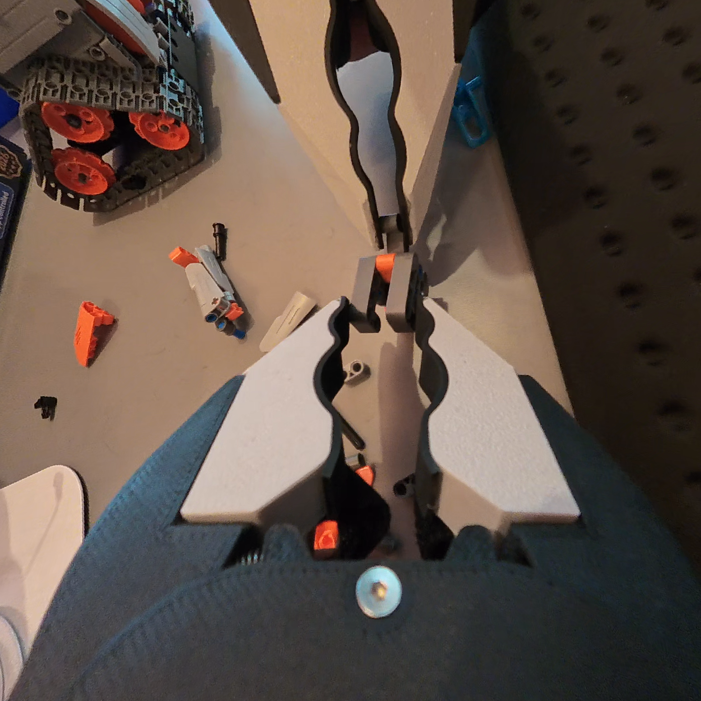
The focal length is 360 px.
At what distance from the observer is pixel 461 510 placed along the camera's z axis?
0.219 ft

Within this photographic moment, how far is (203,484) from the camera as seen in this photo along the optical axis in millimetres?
71

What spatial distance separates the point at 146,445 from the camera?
23.3 centimetres

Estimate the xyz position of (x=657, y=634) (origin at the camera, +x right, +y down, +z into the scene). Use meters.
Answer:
(0.041, 0.038, 0.046)

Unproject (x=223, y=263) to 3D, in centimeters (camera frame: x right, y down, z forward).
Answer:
(-8.1, -5.7, 24.2)

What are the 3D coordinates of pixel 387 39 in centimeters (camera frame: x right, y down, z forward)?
(1.3, -10.4, 11.7)

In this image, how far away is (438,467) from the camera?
7.0 centimetres

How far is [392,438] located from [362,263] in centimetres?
8.2

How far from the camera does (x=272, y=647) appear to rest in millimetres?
46

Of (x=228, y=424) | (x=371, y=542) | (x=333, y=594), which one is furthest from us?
(x=371, y=542)

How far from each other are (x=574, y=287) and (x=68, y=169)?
349 millimetres

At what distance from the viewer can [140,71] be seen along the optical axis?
24.3cm

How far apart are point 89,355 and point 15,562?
0.436ft

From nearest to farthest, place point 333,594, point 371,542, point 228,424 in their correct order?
point 333,594 → point 228,424 → point 371,542

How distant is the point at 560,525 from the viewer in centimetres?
5.9

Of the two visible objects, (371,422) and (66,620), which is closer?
(66,620)

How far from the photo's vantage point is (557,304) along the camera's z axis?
14.1cm

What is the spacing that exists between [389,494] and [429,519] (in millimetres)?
21

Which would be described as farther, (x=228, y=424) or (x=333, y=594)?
(x=228, y=424)

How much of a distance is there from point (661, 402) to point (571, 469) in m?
0.078

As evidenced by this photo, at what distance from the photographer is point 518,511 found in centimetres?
6.1
